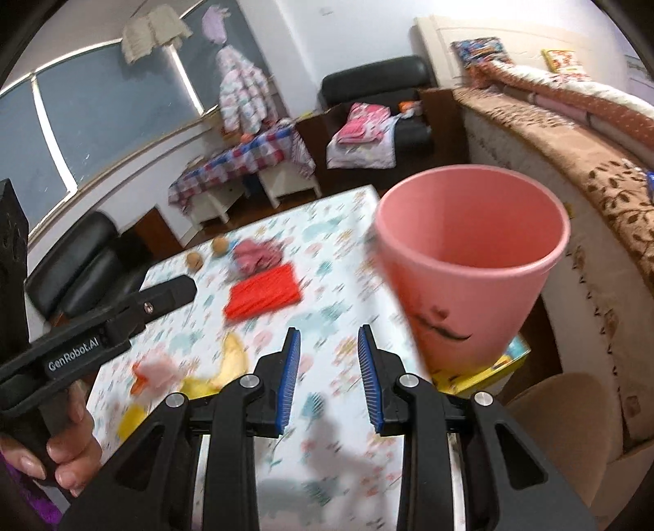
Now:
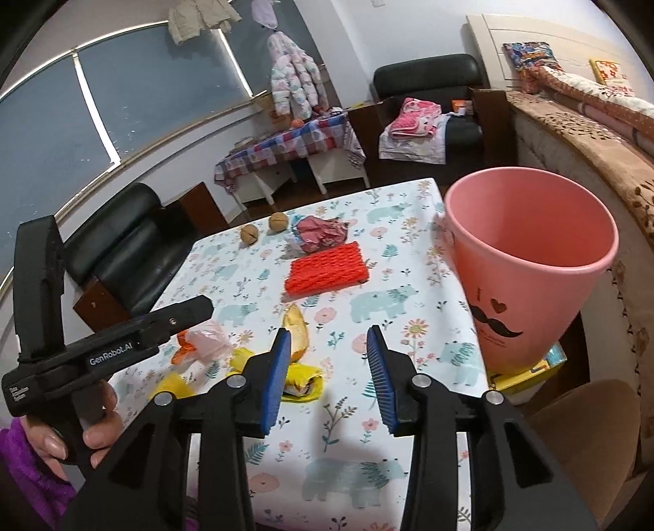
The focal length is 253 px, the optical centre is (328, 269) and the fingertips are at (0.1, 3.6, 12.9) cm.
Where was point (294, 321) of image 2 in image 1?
[232, 348]
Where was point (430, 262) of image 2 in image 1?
[362, 277]
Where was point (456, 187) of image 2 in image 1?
[389, 195]
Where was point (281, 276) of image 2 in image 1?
[223, 302]
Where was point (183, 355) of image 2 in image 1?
[140, 387]
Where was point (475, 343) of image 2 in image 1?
[412, 355]
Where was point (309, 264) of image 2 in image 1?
[246, 289]
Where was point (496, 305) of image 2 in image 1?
[437, 312]
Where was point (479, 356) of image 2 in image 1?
[420, 366]
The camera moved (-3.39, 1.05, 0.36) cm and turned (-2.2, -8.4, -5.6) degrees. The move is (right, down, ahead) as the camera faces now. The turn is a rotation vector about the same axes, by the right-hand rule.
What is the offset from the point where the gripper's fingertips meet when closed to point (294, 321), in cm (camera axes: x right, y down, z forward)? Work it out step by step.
Match in image 1: (232, 348)
Lens distortion: too large to triangulate
Depth ≈ 24.3 cm
Right of the camera ≈ -3.4 cm
Down from the camera ≈ 5.1 cm
From the fingertips = (right, down, depth) - fingertips = (-3.4, 5.1, 24.3) - (0.1, 3.6, 12.9) = (-3.5, 1.5, 11.4) cm
Would closing now pinch that exact spot? no
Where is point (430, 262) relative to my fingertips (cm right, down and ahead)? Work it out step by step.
Match in image 1: (362, 277)
Lens distortion: too large to triangulate
Depth ≈ 24.7 cm
Right of the camera ≈ 10.6 cm
Down from the camera ≈ -0.7 cm
From the fingertips = (right, down, depth) - fingertips = (10.6, -0.7, 24.7) - (0.1, 3.6, 12.9) = (10.5, -4.3, 11.8) cm
Would closing now pinch that exact spot? no
